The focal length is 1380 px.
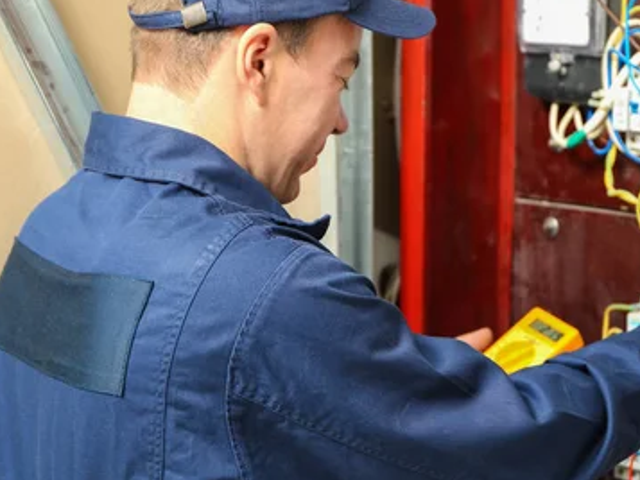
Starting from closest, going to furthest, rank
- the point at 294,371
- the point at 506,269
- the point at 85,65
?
1. the point at 294,371
2. the point at 85,65
3. the point at 506,269

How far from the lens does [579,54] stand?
82.3 inches

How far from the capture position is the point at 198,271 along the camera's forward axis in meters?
1.35

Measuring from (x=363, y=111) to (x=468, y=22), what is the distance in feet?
0.74

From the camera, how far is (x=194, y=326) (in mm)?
1336

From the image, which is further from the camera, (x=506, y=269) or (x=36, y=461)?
(x=506, y=269)

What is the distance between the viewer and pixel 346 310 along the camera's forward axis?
1363 millimetres

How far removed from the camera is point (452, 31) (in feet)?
7.17

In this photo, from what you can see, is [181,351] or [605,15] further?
[605,15]

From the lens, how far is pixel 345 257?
2.24 metres

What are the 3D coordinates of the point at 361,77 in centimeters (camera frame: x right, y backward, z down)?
(7, -218, -26)

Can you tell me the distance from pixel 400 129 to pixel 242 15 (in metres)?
0.81

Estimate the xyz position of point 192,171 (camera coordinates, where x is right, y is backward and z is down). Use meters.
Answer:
(-0.13, -1.45, -0.07)

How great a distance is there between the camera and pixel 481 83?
225 cm

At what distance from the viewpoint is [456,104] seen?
2.21 metres

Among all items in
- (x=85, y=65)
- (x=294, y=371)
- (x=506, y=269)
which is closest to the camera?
(x=294, y=371)

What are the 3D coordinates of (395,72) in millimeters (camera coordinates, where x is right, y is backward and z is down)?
(125, -2282, -278)

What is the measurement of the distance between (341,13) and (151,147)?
0.25m

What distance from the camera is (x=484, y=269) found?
2327 millimetres

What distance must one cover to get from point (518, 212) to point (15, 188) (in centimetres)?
84

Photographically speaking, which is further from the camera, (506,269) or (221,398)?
(506,269)

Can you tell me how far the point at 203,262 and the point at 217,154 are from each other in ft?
0.52

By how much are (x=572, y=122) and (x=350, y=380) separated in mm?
967
